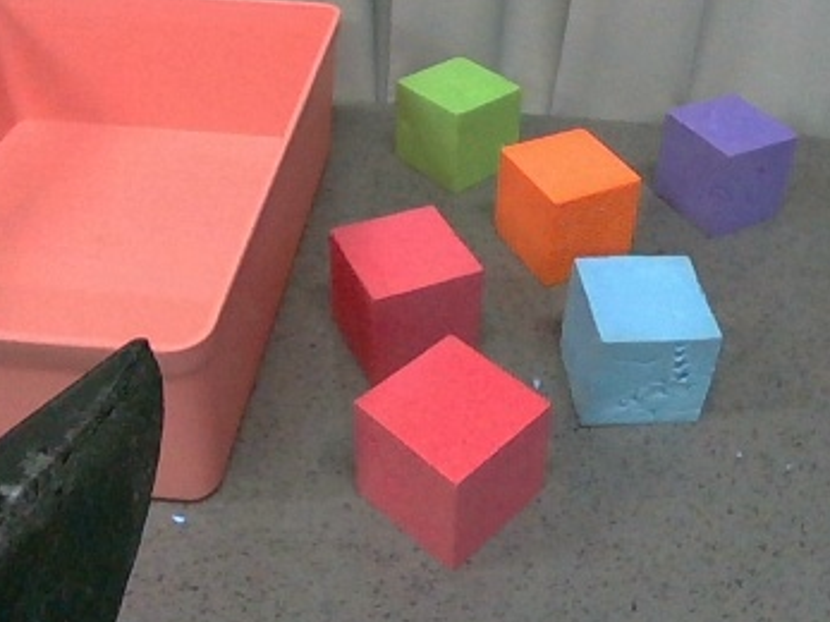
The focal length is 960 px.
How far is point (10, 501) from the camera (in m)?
0.073
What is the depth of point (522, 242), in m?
0.564
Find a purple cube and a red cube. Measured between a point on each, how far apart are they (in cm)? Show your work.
Purple cube: pixel (723, 159), depth ≈ 57.1 cm
Red cube: pixel (453, 438), depth ≈ 37.6 cm
Gap across the image ≈ 19.9 cm
Depth gap = 57.1 - 37.6 = 19.5 cm
Total distance = sqrt(gap across the image^2 + depth gap^2) = sqrt(19.9^2 + 19.5^2) = 27.9 cm
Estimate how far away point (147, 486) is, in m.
0.096
